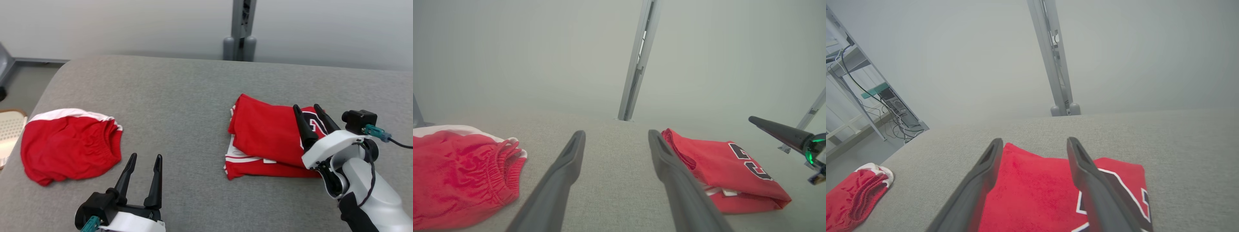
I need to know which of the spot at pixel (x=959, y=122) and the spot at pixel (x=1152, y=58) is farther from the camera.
the spot at pixel (x=959, y=122)
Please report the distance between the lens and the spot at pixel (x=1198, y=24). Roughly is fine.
0.35 metres
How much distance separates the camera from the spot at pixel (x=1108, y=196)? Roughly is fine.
0.06 metres
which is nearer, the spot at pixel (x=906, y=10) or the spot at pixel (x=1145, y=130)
the spot at pixel (x=1145, y=130)
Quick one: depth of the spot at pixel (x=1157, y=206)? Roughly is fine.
0.15 metres
